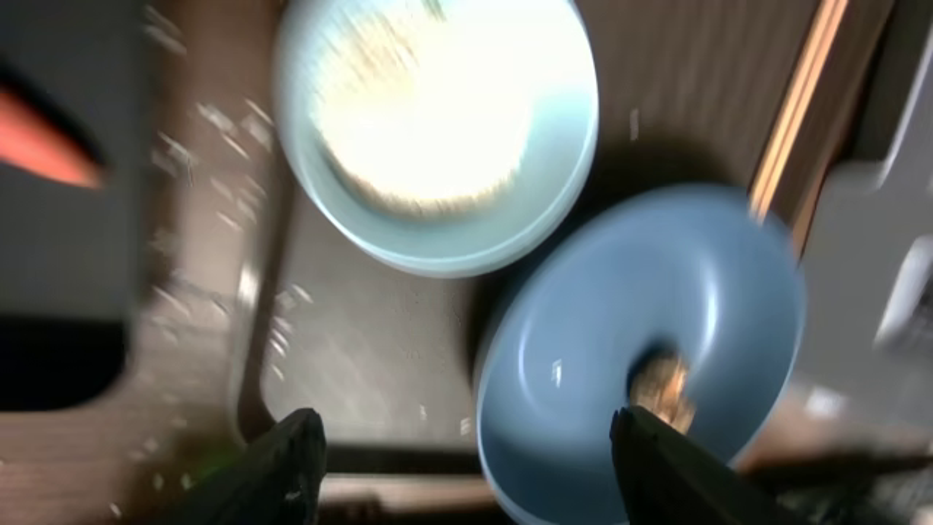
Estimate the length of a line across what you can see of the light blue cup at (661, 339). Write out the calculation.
Actual size: about 19.5 cm
Endpoints: (480, 446), (795, 261)
Apparent size = sqrt((795 - 480)^2 + (446 - 261)^2) = 365 px
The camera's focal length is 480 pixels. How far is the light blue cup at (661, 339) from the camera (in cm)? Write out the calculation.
Depth = focal length * actual size / apparent size = 480 * 19.5 / 365 = 25.6 cm
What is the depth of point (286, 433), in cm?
7.9
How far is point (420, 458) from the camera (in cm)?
27.3
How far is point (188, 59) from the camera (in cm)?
18.3
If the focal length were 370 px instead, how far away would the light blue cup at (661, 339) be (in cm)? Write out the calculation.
Depth = focal length * actual size / apparent size = 370 * 19.5 / 365 = 19.8 cm
